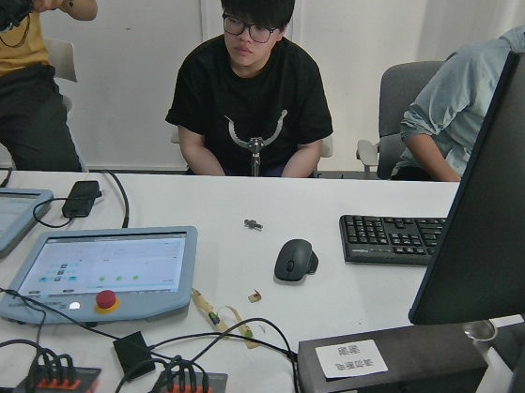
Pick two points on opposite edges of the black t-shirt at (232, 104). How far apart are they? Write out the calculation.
Actual size ≈ 52.0 cm
Opposite edges: (167, 121), (321, 83)
Size in pixels = sqrt((321 - 167)^2 + (121 - 83)^2) = 159 px
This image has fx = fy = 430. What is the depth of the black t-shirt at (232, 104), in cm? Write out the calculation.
Distance = focal length * actual size / size in pixels = 430 * 52.0 / 159 = 140.6 cm
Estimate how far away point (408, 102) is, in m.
1.535
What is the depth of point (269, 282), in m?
0.760
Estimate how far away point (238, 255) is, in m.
0.822
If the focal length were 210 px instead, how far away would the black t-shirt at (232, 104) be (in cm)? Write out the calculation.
Distance = focal length * actual size / size in pixels = 210 * 52.0 / 159 = 68.7 cm
